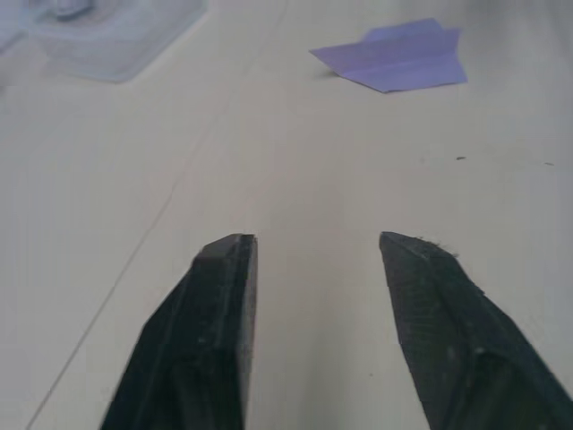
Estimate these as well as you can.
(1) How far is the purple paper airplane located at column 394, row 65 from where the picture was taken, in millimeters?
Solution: Roughly 338 millimeters from the viewpoint.
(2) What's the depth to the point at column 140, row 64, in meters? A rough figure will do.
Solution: That's 0.43 meters.
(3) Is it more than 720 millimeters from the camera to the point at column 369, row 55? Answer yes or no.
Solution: no
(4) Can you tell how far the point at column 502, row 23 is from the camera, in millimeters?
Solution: It's about 357 millimeters away.
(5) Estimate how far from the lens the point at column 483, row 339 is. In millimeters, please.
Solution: Around 58 millimeters.
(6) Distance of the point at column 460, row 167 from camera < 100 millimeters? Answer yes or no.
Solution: no
